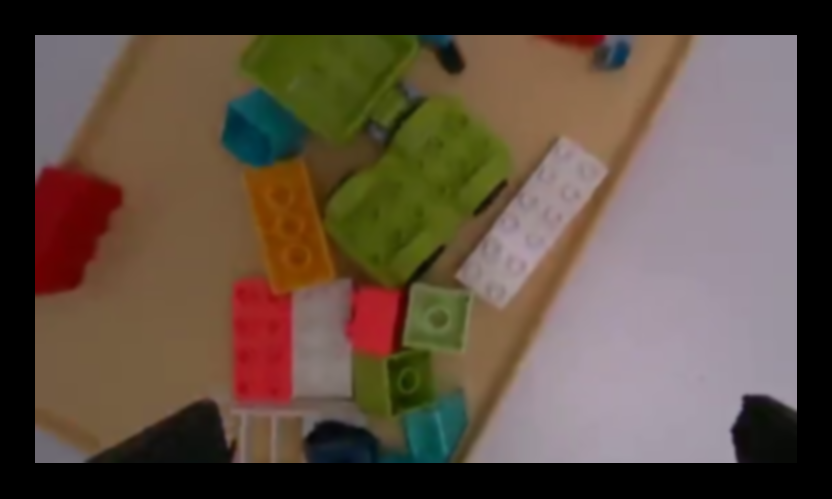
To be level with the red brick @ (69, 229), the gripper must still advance 17.1 centimetres.
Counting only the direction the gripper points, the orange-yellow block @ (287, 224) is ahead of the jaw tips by 17.6 centimetres.
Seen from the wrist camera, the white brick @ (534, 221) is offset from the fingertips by 2.8 centimetres right.
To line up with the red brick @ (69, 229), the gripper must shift left.
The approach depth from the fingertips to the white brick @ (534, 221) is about 18.9 centimetres.
